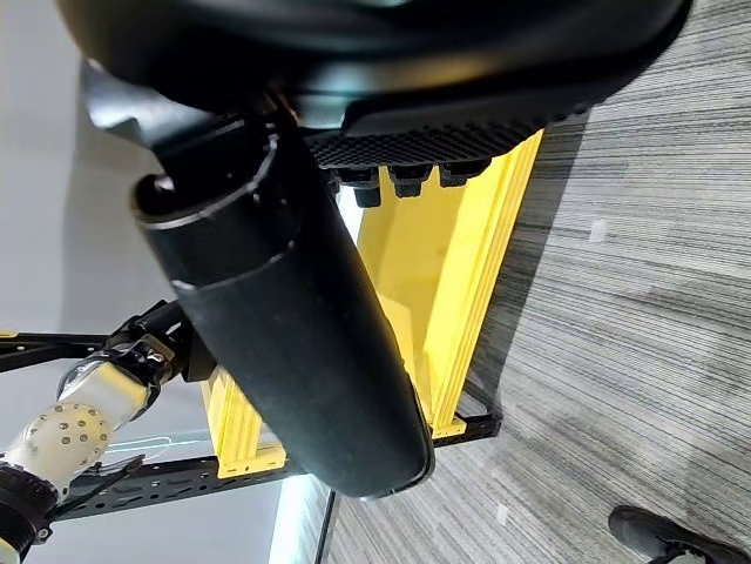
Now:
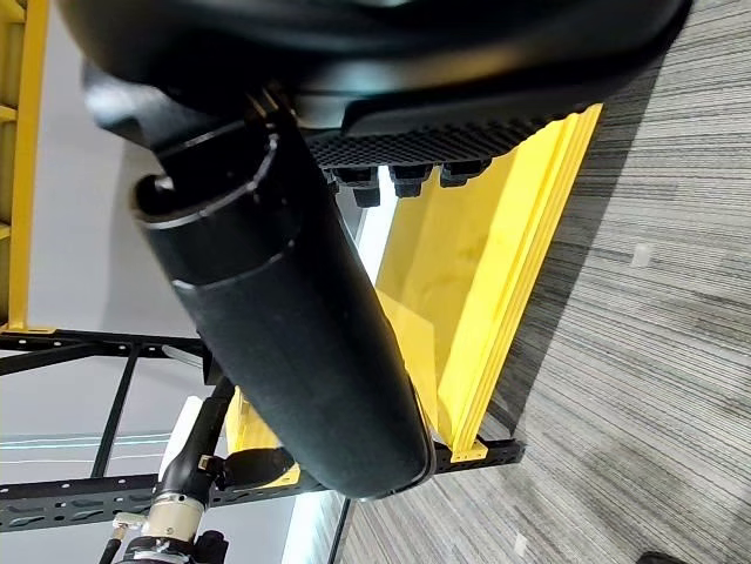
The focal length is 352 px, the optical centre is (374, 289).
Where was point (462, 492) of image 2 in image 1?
[445, 471]
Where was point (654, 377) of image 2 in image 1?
[614, 343]
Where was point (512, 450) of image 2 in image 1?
[489, 425]
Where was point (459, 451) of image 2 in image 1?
[439, 428]
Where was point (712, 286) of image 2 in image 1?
[662, 254]
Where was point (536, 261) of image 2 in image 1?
[503, 240]
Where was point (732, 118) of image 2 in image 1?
[674, 98]
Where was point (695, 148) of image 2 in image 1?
[642, 128]
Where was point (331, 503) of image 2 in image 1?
[315, 495]
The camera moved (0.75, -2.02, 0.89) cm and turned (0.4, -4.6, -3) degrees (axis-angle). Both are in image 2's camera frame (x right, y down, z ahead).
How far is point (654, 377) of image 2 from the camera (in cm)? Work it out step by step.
In image 1: (614, 343)
Lens distortion: small
Without the rotation = (614, 343) rotated by (-0.4, 4.6, 3) degrees = (655, 363)
Shift in y = 363 - 377 = -14 px
Pixels from centre = 363 - 289 = 74 px
Depth = (focal length · move down - pixels from centre · move ahead) / shift = (352 · (-2.02) - 74 · 0.89) / (-14) = (-711.04 - 65.86) / (-14) = -776.9 / (-14) = 55.5 cm
